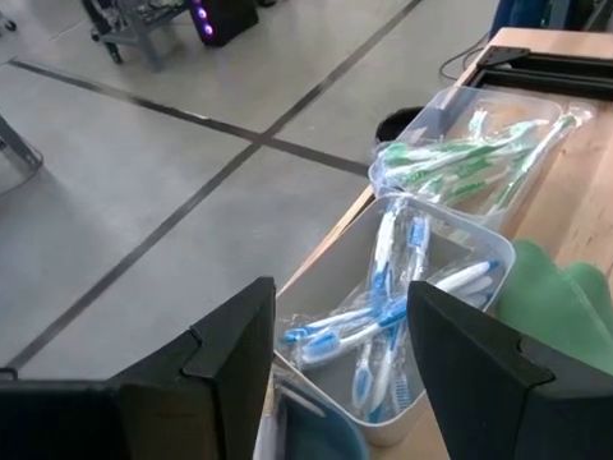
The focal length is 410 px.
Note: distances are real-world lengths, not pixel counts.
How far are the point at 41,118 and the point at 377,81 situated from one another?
2.548 meters

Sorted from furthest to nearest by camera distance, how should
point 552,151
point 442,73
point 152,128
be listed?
point 152,128, point 442,73, point 552,151

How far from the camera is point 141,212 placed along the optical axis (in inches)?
81.54

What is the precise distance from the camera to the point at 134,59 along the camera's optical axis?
3.548 metres

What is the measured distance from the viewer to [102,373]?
1458 millimetres

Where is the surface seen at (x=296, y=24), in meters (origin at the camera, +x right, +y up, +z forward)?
(-0.077, 1.636, 3.301)

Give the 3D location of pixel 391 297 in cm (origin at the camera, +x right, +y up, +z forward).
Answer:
(7.3, -5.8, 35.6)

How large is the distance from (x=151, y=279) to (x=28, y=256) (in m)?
0.781

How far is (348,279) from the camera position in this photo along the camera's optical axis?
1.305 feet

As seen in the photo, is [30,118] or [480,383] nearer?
[480,383]

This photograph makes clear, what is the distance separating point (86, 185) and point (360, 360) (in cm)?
245.0

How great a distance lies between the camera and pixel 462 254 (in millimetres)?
372

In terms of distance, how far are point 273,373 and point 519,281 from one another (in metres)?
0.238

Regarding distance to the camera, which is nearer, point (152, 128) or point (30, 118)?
point (152, 128)

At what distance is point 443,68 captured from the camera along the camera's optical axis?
7.760 feet

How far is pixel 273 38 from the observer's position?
126.45 inches

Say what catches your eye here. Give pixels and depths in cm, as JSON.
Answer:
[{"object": "folded green cloth", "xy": [566, 318], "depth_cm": 35.2}]

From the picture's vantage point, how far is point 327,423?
0.306 meters
